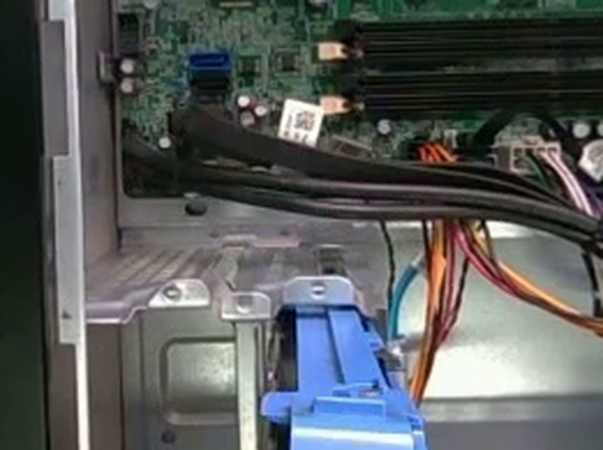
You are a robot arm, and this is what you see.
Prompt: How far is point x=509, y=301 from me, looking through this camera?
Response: 15.1 inches.

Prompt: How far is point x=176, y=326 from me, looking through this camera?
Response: 15.1 inches.

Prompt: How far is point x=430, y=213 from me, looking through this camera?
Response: 11.7 inches.

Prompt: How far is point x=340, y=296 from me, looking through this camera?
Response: 8.9 inches.

